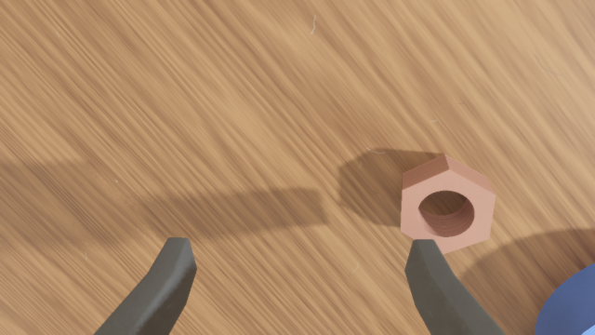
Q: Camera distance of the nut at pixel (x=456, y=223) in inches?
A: Approx. 5.4 inches
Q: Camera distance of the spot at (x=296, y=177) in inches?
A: Approx. 6.4 inches
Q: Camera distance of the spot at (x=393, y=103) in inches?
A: Approx. 5.4 inches
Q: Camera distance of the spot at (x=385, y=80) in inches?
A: Approx. 5.3 inches
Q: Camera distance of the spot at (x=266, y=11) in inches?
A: Approx. 5.4 inches
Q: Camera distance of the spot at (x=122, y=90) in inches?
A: Approx. 6.7 inches
